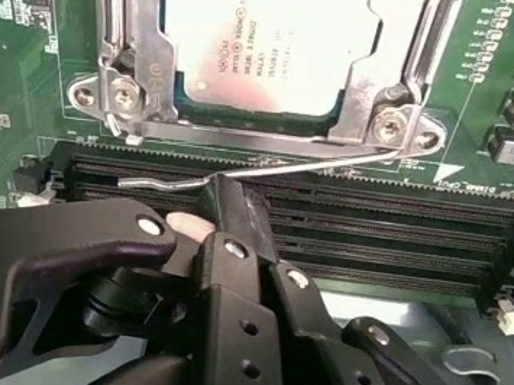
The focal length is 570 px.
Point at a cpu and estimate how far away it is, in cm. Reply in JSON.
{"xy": [272, 34], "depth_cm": 13.6}
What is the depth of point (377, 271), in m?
0.19
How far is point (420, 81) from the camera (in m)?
0.14
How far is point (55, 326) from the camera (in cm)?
10.6
